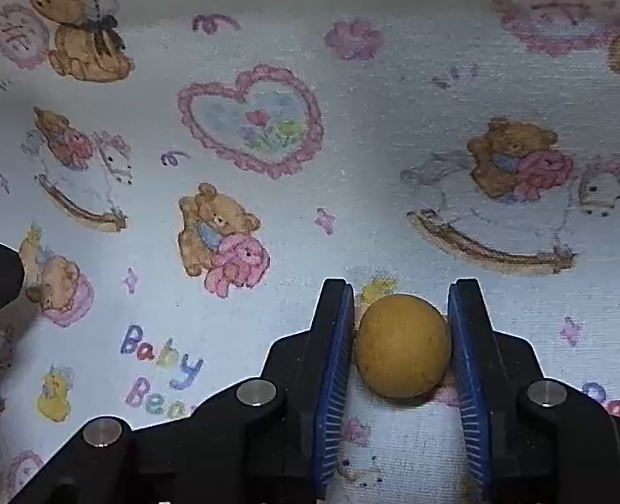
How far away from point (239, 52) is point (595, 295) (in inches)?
4.11

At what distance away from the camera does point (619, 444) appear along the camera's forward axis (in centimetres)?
6.2

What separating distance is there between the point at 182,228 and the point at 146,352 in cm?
4.0

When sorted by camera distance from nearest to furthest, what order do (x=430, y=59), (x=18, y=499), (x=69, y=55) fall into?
1. (x=18, y=499)
2. (x=430, y=59)
3. (x=69, y=55)

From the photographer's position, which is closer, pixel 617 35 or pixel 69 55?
pixel 617 35

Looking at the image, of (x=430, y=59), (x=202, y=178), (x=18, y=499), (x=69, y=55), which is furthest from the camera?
(x=202, y=178)

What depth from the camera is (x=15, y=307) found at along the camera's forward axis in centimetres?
17.6

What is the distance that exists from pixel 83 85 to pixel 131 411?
9.2 centimetres

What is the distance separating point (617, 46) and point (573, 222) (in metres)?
0.048

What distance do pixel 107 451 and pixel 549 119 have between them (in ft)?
0.327

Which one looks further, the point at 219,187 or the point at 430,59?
the point at 219,187

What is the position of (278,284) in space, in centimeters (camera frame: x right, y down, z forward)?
(-0.9, 0.9, 14.7)

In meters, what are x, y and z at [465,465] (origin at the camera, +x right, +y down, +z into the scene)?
(0.035, 0.053, 0.114)

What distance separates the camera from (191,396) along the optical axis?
0.466ft

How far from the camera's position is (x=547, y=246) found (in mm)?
118

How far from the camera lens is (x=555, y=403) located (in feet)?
0.236

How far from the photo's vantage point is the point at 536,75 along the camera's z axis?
0.085 metres

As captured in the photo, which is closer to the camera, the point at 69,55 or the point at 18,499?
the point at 18,499

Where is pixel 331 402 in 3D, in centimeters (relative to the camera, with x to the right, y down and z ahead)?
(0.3, 2.6, 8.8)

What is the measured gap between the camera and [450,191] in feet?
0.380

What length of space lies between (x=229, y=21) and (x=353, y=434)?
3.95 inches

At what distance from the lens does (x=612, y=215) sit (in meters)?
0.107

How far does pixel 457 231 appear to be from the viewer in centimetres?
12.4
